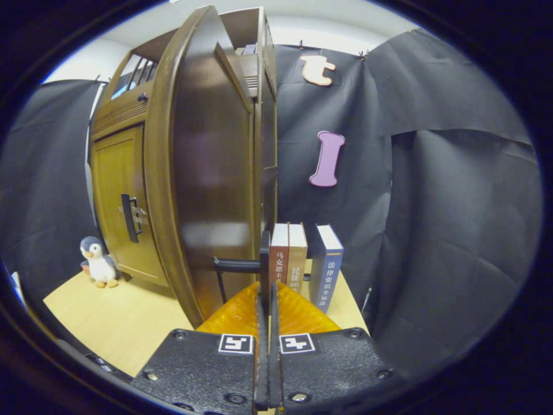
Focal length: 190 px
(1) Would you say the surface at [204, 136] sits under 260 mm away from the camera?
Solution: yes
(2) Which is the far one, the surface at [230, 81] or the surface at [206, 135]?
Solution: the surface at [230, 81]
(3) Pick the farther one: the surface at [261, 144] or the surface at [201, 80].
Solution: the surface at [261, 144]
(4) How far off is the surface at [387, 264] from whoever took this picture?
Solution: about 814 mm
